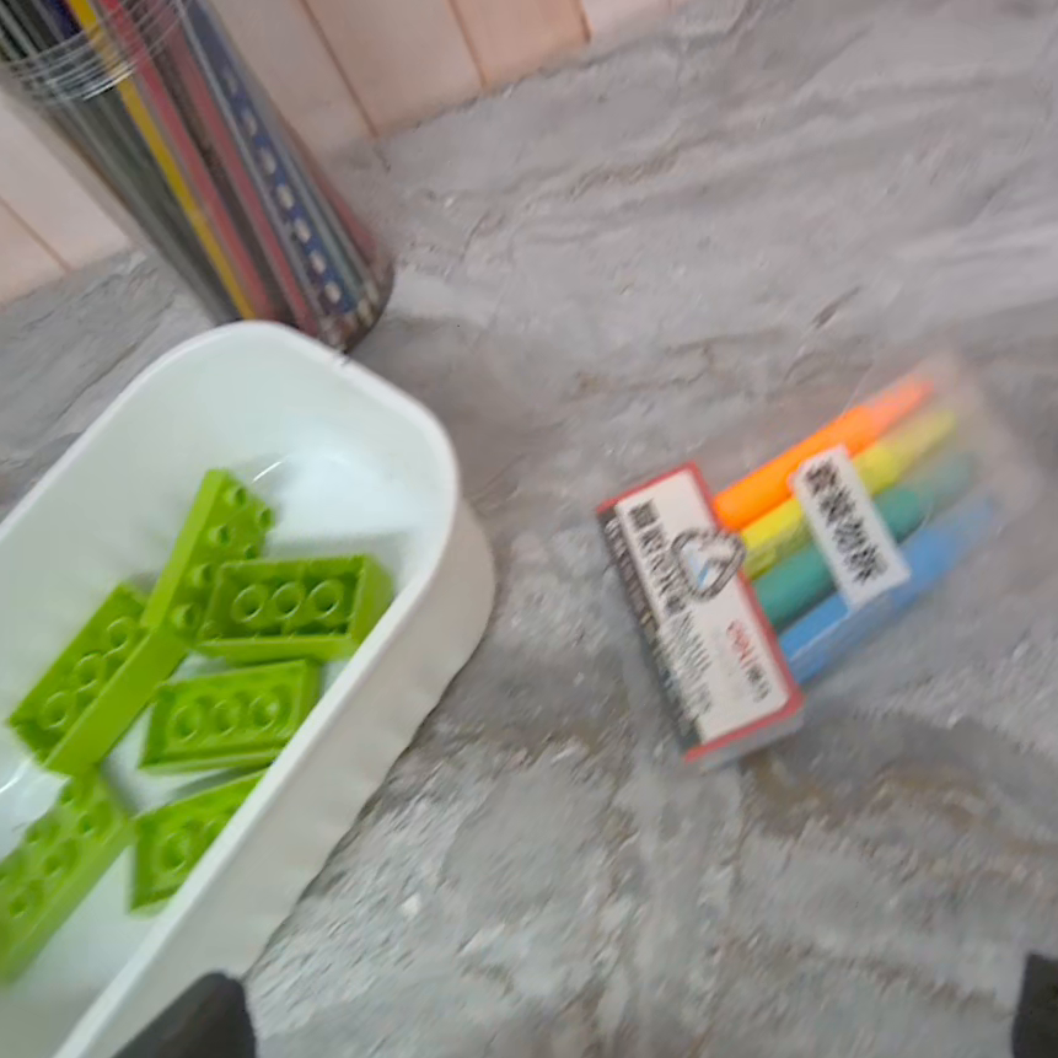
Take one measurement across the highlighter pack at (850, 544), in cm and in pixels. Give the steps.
Actual size ≈ 13.5 cm
Opposite edges: (644, 641), (1028, 462)
Apparent size = √((1028 - 644)² + (641 - 462)²) = 424 px
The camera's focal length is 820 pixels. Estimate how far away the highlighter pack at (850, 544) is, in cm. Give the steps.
Distance from the camera = focal length × actual size / apparent size = 820 × 13.5 / 424 = 26.1 cm
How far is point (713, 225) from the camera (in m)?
0.36
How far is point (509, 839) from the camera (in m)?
0.27
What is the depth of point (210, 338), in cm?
30.9
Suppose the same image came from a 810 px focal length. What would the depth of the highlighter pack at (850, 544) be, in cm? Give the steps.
Distance from the camera = focal length × actual size / apparent size = 810 × 13.5 / 424 = 25.8 cm
